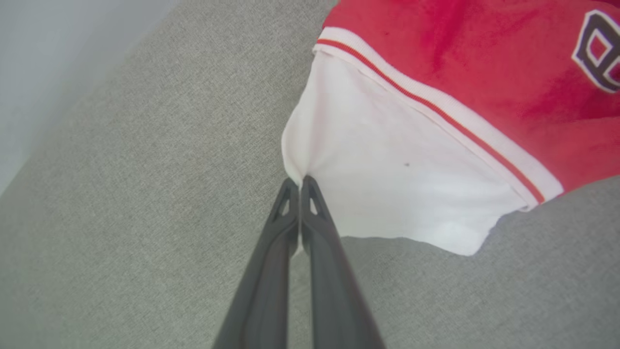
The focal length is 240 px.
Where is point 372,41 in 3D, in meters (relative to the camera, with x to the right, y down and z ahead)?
(0.040, -0.077, 0.143)

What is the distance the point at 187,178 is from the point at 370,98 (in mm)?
137

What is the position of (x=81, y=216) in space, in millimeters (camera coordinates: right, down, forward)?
(-182, 39, 183)

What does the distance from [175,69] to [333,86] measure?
0.13 m

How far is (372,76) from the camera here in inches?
5.65

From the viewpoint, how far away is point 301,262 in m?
0.15

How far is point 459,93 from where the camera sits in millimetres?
138

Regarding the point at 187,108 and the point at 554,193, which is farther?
the point at 187,108

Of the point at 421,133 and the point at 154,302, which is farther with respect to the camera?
the point at 154,302

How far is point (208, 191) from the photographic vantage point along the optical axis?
0.17m

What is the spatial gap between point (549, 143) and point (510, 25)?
0.07 meters

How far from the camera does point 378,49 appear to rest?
0.468 ft

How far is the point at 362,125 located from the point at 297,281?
105 millimetres

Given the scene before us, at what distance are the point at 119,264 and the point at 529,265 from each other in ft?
0.92

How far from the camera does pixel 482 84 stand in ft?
0.44

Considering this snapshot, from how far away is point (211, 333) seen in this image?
0.16 meters

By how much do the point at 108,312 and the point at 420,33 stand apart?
296 millimetres

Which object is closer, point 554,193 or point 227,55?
point 554,193

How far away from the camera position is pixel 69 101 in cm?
20.3

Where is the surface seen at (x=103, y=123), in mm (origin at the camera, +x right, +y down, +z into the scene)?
(-168, -37, 189)

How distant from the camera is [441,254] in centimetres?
14.3
